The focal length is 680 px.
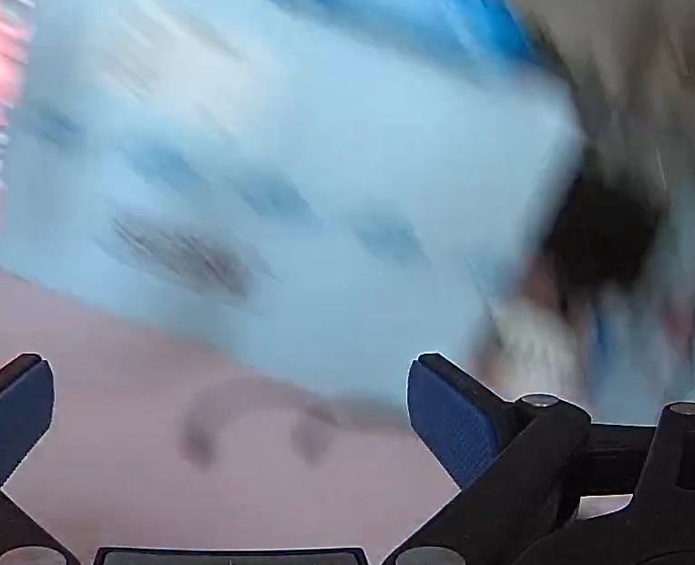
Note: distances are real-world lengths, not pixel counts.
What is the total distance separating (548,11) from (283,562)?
13.481ft

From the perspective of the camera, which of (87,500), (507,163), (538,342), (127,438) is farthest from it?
(538,342)

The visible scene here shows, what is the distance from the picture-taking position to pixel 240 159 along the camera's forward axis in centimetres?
48.1

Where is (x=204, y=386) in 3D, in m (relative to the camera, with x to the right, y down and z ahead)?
(-0.099, 0.075, 0.469)

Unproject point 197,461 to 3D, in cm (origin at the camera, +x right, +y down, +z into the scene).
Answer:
(-8.8, 11.0, 39.5)

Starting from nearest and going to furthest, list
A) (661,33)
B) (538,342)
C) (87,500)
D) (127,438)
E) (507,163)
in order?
(87,500) → (127,438) → (507,163) → (538,342) → (661,33)

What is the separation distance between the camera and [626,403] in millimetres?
673

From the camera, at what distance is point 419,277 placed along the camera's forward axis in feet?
1.693

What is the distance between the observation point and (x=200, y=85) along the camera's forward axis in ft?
1.504

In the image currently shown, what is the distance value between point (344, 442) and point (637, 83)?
3974mm

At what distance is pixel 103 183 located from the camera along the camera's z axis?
489 millimetres

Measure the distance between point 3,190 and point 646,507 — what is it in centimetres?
52.9

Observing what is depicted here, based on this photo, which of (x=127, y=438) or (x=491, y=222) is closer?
(x=127, y=438)

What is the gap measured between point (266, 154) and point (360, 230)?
0.089 metres

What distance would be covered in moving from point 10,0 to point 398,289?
348 mm

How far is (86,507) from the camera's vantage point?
32.4 centimetres

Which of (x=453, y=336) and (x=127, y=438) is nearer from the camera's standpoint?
(x=127, y=438)

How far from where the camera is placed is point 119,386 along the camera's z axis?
427 millimetres

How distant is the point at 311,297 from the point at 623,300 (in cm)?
43.0

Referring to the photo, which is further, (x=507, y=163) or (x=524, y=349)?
(x=524, y=349)

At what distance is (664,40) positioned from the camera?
367.0 centimetres

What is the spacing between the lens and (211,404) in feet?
1.485

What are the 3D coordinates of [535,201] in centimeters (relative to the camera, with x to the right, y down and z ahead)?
(14.0, -5.6, 48.9)
